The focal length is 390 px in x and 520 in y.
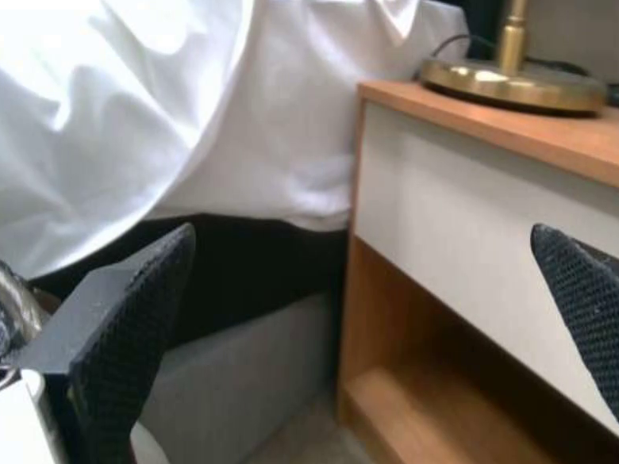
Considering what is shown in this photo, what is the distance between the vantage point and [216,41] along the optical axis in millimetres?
316

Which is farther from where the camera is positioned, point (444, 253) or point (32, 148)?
point (444, 253)

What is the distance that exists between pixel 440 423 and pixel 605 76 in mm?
428

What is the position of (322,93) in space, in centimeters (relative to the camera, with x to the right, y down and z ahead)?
(1.6, -12.7, 46.6)

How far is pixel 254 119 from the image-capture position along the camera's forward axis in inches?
17.18

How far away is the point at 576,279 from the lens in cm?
9.7

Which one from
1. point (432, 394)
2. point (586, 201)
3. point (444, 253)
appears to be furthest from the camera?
point (432, 394)

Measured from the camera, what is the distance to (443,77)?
0.443 m

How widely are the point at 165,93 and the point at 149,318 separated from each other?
25.5cm

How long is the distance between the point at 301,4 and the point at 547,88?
279 millimetres

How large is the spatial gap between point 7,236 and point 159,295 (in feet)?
0.976

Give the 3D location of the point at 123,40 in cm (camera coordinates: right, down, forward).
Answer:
(-14.3, -11.1, 30.1)

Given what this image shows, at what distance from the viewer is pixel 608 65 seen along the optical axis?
0.486m

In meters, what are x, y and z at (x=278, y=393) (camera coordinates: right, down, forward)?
(-0.049, 0.198, 0.642)

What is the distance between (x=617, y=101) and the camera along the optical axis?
0.473 metres

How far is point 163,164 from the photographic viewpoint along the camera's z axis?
326 millimetres

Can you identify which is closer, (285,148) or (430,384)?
(285,148)

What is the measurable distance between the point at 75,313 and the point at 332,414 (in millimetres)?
617

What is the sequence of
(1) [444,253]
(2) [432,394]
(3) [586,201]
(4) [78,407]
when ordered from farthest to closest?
1. (2) [432,394]
2. (1) [444,253]
3. (3) [586,201]
4. (4) [78,407]

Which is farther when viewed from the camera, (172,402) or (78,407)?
(172,402)

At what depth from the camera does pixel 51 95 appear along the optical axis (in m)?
0.288

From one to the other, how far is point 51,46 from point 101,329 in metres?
0.277

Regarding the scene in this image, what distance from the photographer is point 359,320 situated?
23.15 inches
